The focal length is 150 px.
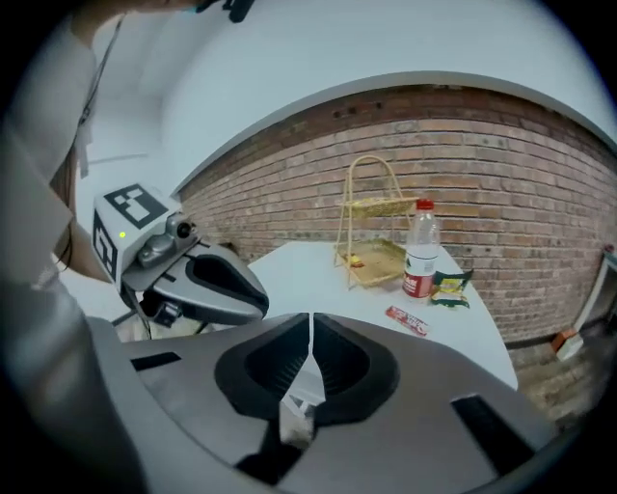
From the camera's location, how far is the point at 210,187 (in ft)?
3.806

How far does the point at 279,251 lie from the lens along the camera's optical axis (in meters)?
0.766

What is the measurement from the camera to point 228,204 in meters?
1.104

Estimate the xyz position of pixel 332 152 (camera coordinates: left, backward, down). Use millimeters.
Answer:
(-106, -613, -425)

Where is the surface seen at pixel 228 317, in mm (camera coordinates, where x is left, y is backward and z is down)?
(73, -113, 66)

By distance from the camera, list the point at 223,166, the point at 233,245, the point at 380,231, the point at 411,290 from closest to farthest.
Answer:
the point at 411,290 → the point at 380,231 → the point at 223,166 → the point at 233,245

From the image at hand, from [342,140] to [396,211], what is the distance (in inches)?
18.16

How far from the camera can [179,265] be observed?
119 millimetres

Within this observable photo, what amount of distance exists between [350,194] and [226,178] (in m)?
1.091

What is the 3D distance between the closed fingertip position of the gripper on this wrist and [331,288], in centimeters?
31.3

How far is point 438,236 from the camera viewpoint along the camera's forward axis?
0.218 m

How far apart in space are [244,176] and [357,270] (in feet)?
3.111

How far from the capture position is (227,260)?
16.4cm

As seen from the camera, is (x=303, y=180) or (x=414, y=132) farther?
(x=303, y=180)

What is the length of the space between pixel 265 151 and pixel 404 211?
0.817 metres

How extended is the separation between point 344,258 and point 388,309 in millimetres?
218

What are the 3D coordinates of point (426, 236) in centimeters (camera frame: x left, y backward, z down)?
(-21.1, -22.2, -1.3)

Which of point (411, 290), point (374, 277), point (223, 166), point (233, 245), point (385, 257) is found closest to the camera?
point (411, 290)

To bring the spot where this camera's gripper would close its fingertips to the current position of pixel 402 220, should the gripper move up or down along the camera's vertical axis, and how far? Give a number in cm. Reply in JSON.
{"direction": "up", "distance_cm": 15.6}

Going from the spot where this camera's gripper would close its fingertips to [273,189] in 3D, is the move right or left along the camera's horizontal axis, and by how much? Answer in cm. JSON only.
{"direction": "left", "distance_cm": 21.0}

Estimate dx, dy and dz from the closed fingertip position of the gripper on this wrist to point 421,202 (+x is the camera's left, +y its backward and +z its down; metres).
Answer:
(-0.206, -0.110, -0.127)

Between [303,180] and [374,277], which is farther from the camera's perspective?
[303,180]

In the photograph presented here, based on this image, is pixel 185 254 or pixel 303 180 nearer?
pixel 185 254

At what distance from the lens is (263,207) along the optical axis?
36.38 inches

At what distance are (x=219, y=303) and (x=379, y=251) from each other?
1.723 ft

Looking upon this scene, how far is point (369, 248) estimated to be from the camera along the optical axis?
0.533 meters

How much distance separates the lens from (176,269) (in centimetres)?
11.3
